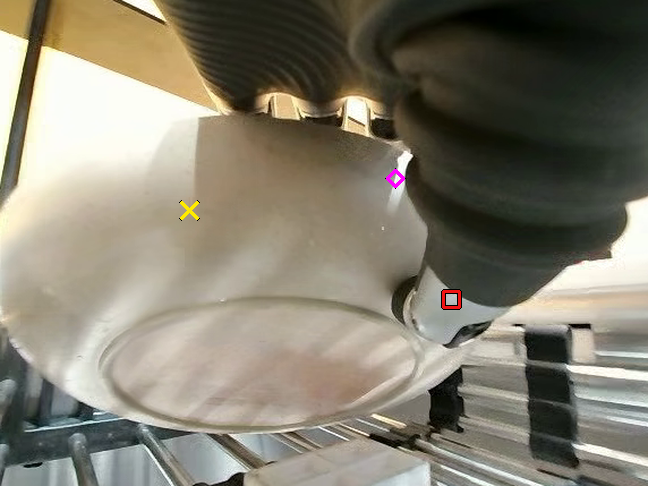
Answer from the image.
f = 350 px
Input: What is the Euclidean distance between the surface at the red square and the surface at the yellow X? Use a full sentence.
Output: The segment joining the surface at the red square and the surface at the yellow X has a length of 77 mm.
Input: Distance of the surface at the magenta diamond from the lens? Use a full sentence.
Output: Relative to the camera, the surface at the magenta diamond sits at a depth of 109 mm.
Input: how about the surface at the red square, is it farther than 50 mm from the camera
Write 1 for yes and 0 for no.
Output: 1
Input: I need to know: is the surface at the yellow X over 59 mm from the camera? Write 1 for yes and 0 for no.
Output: 1
